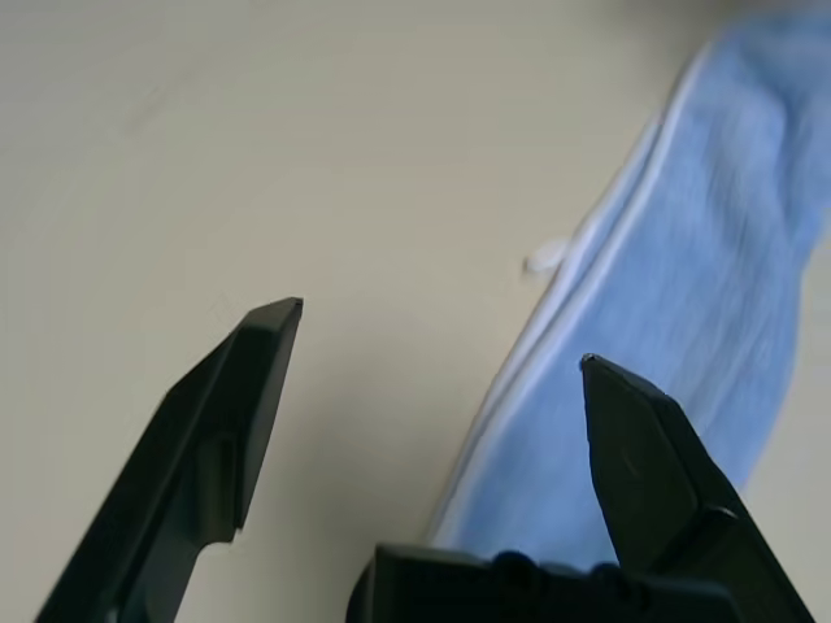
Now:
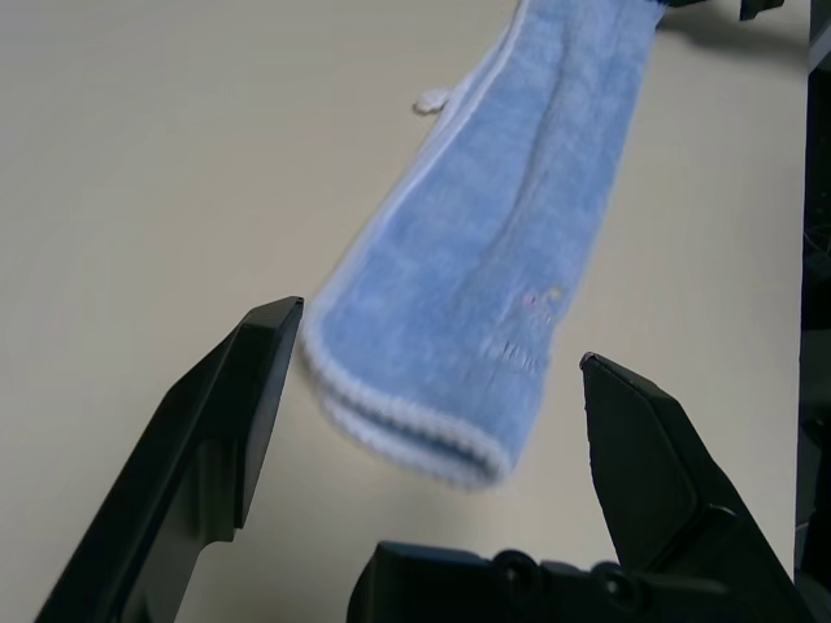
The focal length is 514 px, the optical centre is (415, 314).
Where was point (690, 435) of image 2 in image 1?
on the gripper
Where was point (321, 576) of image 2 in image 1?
out of view
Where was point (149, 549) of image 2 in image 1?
on the gripper
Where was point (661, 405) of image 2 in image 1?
on the gripper
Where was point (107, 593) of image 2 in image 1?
on the gripper
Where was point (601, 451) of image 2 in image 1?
on the gripper
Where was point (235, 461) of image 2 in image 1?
on the gripper
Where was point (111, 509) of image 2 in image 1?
on the gripper
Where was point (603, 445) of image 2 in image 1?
on the gripper
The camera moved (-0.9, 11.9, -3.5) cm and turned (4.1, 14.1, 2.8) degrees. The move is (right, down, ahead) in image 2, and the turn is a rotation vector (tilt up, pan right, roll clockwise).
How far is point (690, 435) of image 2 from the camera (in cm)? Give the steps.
Match in image 1: it moves with the camera, so can't triangulate
Depth: about 9.2 cm
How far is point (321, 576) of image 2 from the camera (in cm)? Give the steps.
Match in image 1: out of view, so can't triangulate
Depth: about 18.0 cm
